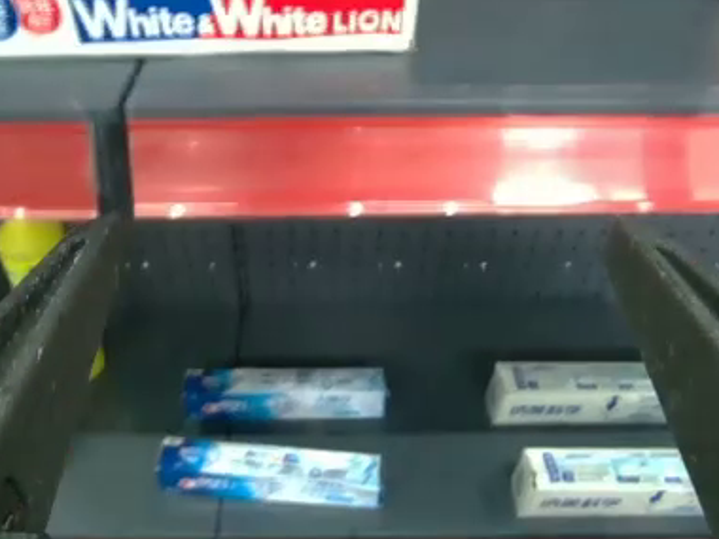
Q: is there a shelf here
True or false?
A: true
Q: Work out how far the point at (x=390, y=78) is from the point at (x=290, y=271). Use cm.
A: ~45.4 centimeters
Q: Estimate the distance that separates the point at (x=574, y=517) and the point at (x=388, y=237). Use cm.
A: ~32.5 centimeters
